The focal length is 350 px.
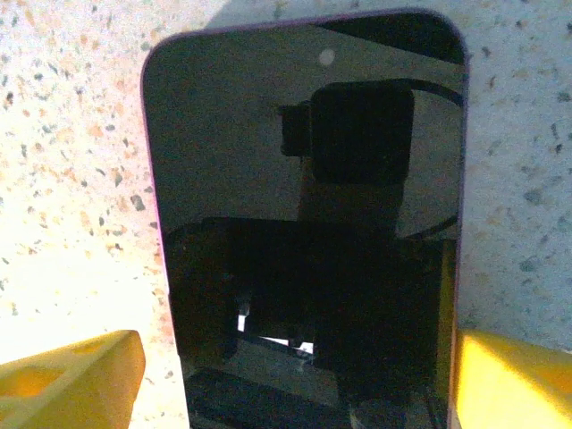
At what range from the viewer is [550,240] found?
0.278 ft

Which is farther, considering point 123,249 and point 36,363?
point 123,249

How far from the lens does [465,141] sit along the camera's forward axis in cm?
7.8

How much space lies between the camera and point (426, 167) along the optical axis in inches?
3.16

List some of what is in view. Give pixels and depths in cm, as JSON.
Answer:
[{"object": "desk", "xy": [53, 134], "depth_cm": 9.5}, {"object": "purple-edged black phone", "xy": [304, 178], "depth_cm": 8.5}]

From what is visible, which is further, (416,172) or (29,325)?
(29,325)

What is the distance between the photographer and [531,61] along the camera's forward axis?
77mm

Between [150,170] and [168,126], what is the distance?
0.013m

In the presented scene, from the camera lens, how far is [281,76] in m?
0.081

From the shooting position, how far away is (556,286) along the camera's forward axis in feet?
0.284

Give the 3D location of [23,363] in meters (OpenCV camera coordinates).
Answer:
(-0.055, 0.030, 0.073)

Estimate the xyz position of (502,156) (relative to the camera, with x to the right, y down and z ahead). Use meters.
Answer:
(0.051, -0.015, 0.082)

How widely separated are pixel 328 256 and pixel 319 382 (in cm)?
3.7

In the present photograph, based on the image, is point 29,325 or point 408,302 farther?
point 29,325

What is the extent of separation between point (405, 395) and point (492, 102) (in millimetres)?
77

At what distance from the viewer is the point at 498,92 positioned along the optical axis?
0.261ft

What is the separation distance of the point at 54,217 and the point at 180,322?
4.7 cm

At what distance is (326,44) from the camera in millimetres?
78
